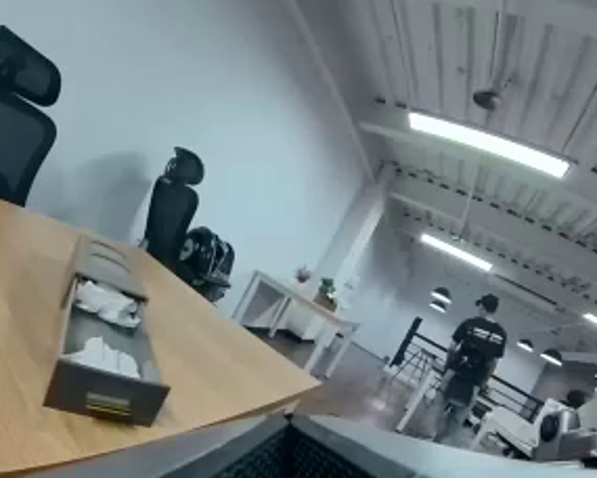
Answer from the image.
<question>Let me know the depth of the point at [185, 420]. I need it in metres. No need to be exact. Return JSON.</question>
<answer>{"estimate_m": 0.3}</answer>
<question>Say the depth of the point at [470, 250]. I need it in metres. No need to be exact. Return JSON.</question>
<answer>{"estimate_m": 4.6}</answer>
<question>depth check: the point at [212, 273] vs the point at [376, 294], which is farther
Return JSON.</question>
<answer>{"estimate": "point at [376, 294]"}</answer>
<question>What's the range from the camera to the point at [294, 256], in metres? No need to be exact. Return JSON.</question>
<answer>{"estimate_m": 3.6}</answer>
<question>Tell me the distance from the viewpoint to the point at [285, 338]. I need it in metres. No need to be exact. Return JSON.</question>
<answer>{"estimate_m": 4.0}</answer>
